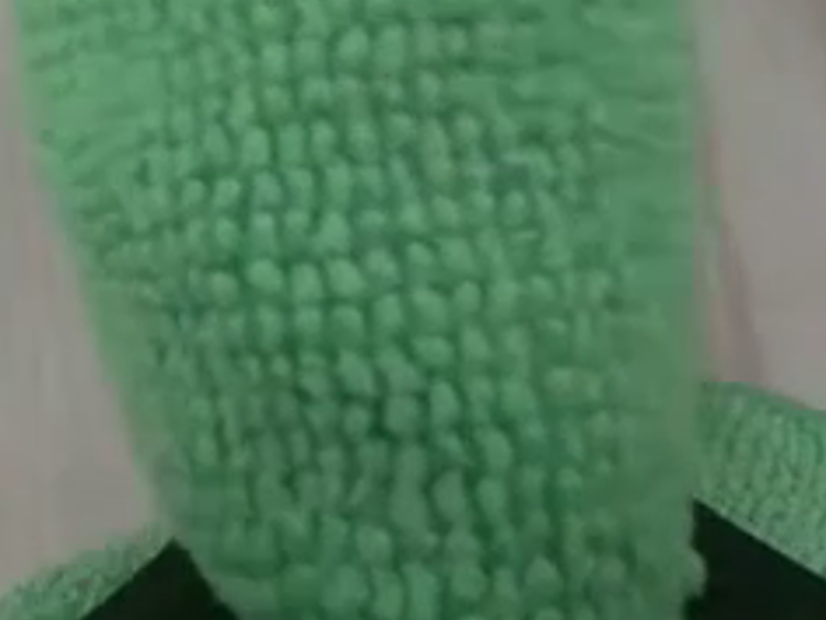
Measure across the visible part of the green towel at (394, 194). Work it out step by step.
Actual span ≈ 3.9 cm
Opposite edges: (62, 215), (694, 177)
Span in pixels = √((694 − 62)² + (215 − 177)²) = 633 px
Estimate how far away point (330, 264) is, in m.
0.064
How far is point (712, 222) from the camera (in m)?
0.188
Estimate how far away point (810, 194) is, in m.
0.188
